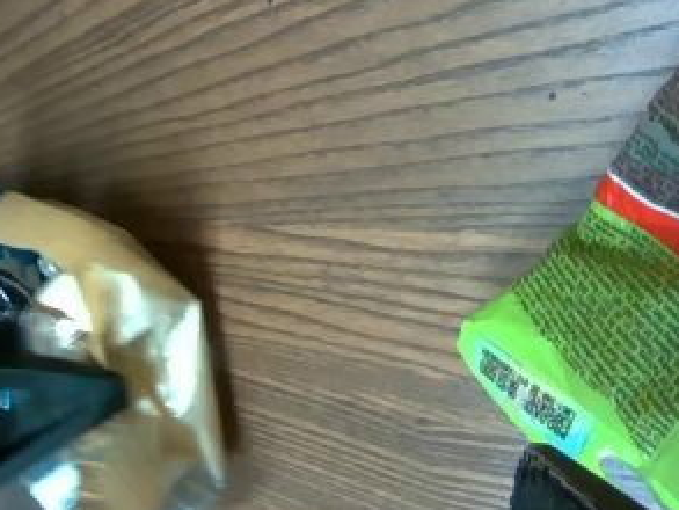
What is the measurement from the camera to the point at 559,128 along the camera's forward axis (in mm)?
219

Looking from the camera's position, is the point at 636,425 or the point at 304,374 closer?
the point at 636,425

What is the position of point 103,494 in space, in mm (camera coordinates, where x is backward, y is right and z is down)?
(-313, -100, 101)

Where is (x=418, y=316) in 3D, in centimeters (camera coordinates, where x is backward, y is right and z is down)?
(-27.0, 2.7, 2.1)

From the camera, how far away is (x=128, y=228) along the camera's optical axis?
0.35 meters

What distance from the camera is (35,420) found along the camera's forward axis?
0.975 ft

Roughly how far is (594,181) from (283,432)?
0.589 feet

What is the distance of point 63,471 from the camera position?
30.9cm

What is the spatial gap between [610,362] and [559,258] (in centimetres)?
3.3

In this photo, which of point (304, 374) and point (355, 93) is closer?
point (355, 93)

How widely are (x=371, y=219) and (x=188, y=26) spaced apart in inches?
4.18

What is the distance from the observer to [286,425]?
13.11 inches

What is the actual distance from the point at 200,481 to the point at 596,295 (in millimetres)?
214

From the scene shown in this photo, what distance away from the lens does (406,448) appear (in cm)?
29.6

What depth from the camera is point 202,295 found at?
33.8 centimetres

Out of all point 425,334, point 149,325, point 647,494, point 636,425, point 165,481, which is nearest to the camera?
point 636,425

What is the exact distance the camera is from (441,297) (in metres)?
0.26

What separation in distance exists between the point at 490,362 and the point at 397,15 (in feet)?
0.36

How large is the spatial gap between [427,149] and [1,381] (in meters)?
0.18

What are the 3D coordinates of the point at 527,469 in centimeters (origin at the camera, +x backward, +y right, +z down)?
(-9.5, 2.2, 2.6)

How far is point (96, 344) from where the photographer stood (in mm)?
307

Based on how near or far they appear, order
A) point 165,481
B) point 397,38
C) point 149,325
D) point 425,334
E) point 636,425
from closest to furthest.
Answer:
point 636,425, point 397,38, point 425,334, point 149,325, point 165,481

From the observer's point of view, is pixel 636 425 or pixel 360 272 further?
pixel 360 272
